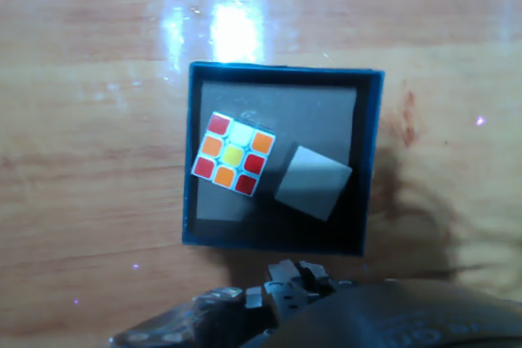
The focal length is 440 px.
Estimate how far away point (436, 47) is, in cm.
39.6
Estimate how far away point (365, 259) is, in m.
0.43
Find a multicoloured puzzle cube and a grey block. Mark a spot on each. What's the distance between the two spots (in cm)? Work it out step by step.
Multicoloured puzzle cube: pixel (237, 145), depth ≈ 35.5 cm
Grey block: pixel (314, 180), depth ≈ 36.2 cm
Offset in the image plane ≈ 7.0 cm
Depth offset = 36.2 - 35.5 = 0.7 cm
Distance = √(offset in the image plane² + depth offset²) = √(7.0² + 0.7²) = 7.0 cm
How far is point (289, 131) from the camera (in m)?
0.41
